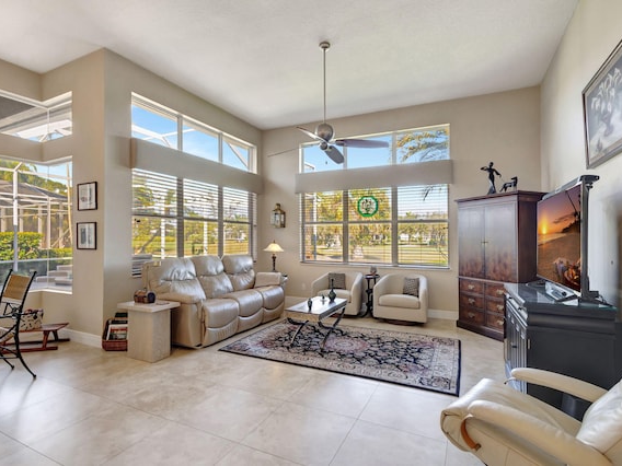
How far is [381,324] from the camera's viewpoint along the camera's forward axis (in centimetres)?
526

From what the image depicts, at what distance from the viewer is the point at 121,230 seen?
429 cm

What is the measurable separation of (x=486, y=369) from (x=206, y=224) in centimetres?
463

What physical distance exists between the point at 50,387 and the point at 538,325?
405cm

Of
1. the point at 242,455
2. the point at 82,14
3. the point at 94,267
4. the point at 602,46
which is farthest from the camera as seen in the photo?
the point at 94,267

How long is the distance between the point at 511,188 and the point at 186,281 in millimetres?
5039

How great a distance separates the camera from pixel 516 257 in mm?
4263

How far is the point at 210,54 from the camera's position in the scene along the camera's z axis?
164 inches

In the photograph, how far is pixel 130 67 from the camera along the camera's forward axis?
14.5ft

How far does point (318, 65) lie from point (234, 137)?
8.42 feet

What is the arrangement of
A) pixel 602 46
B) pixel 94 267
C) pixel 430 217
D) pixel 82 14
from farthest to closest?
pixel 430 217
pixel 94 267
pixel 82 14
pixel 602 46

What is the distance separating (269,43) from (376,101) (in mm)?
2350

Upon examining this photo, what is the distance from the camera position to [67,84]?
447cm

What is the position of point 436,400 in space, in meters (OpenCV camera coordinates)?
(1.04, 1.39, 2.75)

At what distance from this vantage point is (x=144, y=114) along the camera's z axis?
478 cm

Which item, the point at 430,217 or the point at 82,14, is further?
the point at 430,217

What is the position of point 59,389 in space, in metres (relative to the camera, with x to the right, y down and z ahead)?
(-2.22, 1.39, 2.93)

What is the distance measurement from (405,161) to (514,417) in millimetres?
5135

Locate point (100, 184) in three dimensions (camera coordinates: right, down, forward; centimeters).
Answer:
(-262, -61, 412)

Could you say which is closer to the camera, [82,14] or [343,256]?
[82,14]

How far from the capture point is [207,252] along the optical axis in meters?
5.83

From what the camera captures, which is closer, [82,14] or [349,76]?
[82,14]

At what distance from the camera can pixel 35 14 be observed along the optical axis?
3.44m
